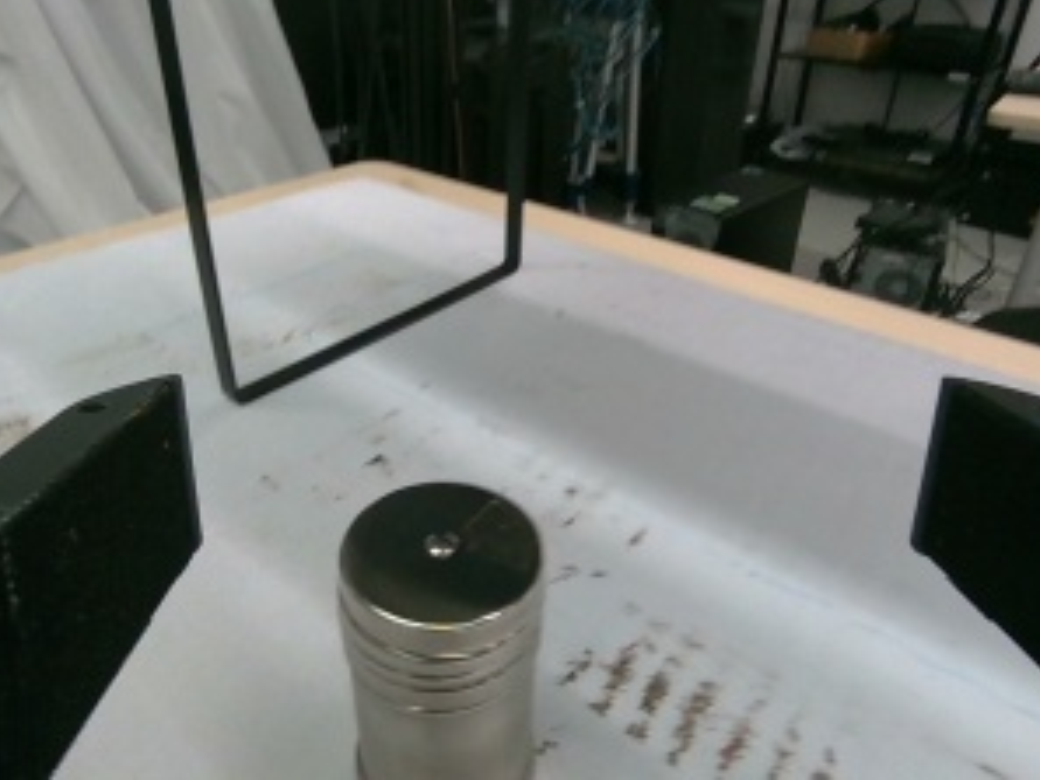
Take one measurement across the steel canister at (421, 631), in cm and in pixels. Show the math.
True span ≈ 3.7 cm
Endpoints: (344, 631), (541, 631)
Apparent span = 541 - 344 = 197 px
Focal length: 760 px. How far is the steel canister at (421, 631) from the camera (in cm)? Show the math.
Depth = focal length · true span / apparent span = 760 · 3.7 / 197 = 14.3 cm
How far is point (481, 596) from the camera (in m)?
0.135
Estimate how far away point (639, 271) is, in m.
0.462
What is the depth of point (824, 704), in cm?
20.6
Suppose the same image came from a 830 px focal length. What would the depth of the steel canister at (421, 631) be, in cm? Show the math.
Depth = focal length · true span / apparent span = 830 · 3.7 / 197 = 15.6 cm
